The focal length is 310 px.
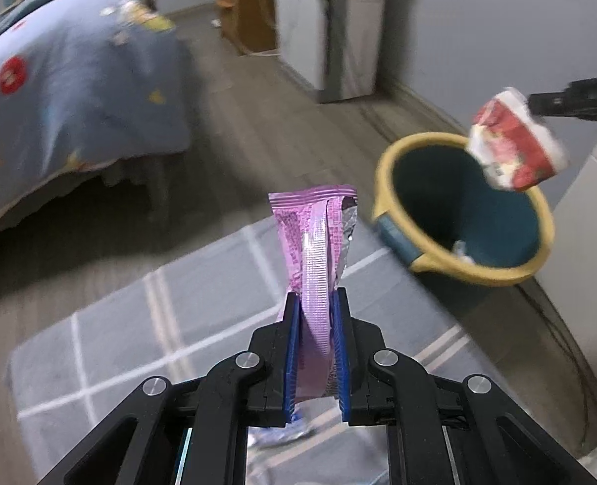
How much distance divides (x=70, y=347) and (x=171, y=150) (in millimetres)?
421

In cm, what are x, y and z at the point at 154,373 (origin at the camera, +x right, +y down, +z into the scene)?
(-14.5, 13.3, 26.2)

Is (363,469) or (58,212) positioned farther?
(58,212)

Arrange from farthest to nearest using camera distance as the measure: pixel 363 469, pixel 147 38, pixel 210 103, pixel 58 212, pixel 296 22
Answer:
pixel 210 103, pixel 296 22, pixel 58 212, pixel 147 38, pixel 363 469

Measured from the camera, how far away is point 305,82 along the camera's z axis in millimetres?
986

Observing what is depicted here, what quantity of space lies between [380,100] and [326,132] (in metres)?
0.301

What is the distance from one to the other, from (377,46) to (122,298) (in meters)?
1.015

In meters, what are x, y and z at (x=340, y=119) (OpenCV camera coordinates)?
(0.129, -0.388, 0.902)

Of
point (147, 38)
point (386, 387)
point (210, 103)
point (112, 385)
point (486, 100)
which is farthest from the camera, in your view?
point (210, 103)

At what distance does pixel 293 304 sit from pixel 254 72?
4.252 feet

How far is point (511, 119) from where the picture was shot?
203mm

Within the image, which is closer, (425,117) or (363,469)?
(363,469)

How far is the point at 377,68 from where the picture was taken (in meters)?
0.981

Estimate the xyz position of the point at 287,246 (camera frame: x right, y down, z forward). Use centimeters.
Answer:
(-0.5, 0.2, 13.4)

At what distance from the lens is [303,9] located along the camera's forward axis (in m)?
0.769

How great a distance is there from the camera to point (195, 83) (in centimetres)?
111.2

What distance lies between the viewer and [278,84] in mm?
1058

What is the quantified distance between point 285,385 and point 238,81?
1.254 meters

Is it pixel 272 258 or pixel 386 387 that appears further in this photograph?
pixel 272 258

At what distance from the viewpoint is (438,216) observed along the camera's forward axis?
0.522m

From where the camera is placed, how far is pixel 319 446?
0.223 metres

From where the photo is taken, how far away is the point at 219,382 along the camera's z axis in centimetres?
6.7

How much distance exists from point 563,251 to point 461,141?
335mm
